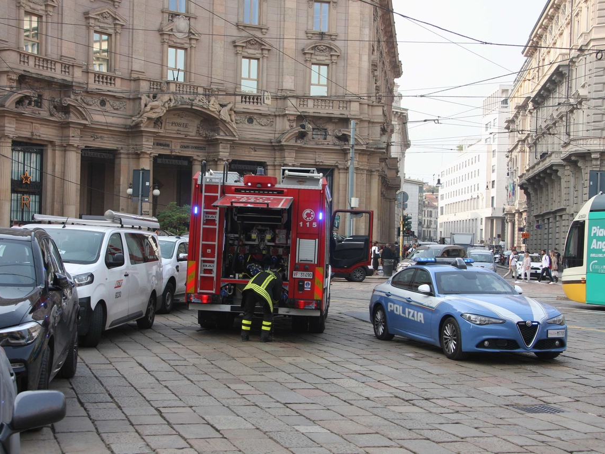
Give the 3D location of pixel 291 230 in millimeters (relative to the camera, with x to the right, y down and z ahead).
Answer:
(-186, 65, 11993)

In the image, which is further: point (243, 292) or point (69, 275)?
point (243, 292)

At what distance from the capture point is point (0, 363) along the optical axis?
3235mm

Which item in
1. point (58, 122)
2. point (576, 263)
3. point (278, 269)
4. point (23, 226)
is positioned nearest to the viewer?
point (23, 226)

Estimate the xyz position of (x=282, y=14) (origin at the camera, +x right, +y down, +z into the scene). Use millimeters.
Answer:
(-1208, -12720, 40911)

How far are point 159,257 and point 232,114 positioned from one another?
2733 cm

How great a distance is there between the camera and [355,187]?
1662 inches

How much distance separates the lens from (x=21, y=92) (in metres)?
32.6

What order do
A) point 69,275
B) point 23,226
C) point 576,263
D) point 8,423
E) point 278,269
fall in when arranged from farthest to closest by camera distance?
point 576,263, point 278,269, point 23,226, point 69,275, point 8,423

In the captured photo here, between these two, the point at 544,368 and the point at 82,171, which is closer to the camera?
the point at 544,368

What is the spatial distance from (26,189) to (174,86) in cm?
977

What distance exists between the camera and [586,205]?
68.6 ft

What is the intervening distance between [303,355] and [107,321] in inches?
119

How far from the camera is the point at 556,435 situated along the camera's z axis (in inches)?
250

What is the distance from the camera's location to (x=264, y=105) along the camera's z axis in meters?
40.6

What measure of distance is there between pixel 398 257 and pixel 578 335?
3174 cm

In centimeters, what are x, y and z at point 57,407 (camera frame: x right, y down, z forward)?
(-99, 73, 276)

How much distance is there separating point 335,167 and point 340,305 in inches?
903

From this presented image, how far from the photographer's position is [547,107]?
199ft

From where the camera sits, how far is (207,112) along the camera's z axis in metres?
38.7

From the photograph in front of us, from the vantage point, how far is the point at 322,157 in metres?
41.6

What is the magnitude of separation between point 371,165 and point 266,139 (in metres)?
7.02

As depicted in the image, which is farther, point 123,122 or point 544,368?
point 123,122
